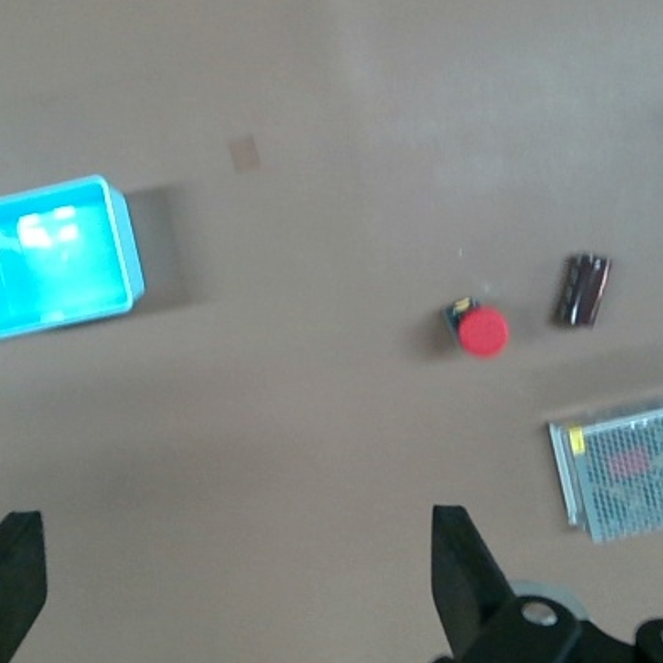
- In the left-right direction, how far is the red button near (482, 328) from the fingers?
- Right 16.5 centimeters
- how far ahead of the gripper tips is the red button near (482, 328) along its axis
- About 34.6 centimeters
